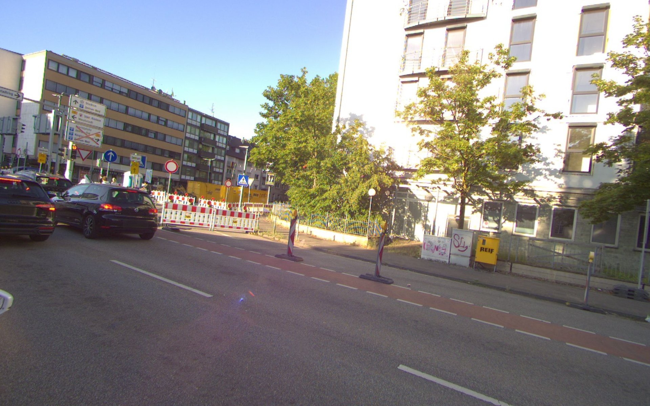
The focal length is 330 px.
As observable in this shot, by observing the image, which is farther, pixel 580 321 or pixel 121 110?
pixel 121 110

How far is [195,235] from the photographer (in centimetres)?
1306

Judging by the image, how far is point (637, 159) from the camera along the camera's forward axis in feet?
40.9

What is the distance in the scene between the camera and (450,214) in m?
18.9

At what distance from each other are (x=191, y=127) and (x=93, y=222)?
6707cm

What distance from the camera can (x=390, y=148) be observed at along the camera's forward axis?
2062 cm

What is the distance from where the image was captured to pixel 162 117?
63.6 meters

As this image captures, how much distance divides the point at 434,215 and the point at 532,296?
992 cm

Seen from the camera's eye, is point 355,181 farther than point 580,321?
Yes

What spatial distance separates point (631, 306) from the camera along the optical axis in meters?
9.35

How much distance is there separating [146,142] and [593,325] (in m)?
68.4

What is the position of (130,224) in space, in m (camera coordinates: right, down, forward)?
(-5.36, 0.32, 9.15)

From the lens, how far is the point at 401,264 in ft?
40.0

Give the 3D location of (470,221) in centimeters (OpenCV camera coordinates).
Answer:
(697, 43, 1616)

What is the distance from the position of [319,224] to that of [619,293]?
1272 cm

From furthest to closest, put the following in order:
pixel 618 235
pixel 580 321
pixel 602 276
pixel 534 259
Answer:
1. pixel 618 235
2. pixel 534 259
3. pixel 602 276
4. pixel 580 321

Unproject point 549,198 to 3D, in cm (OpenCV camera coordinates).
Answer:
(1111, -66, 1660)

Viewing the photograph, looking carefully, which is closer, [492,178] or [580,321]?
[580,321]

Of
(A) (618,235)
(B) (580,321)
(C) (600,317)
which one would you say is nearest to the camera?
(B) (580,321)

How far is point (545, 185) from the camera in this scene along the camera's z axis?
55.0 ft

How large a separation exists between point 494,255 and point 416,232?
24.6ft

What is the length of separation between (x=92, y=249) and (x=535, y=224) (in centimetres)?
1841

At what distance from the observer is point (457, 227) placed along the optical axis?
16523mm
